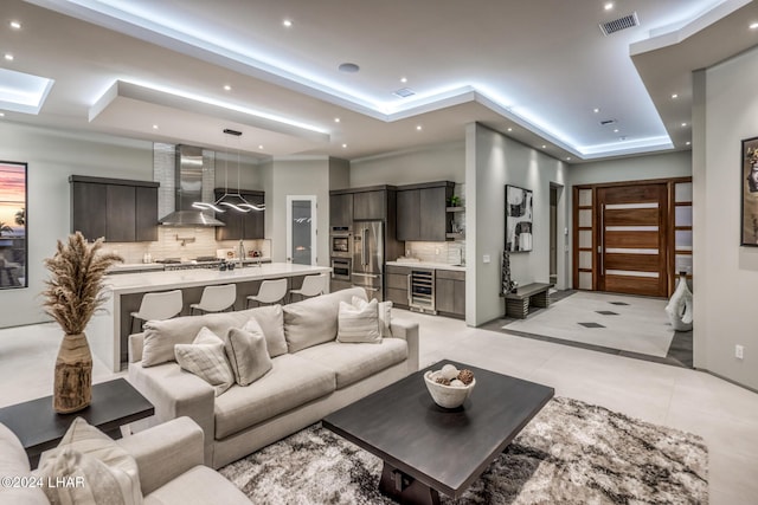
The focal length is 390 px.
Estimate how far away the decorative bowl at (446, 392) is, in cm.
226.8
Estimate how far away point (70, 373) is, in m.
1.927
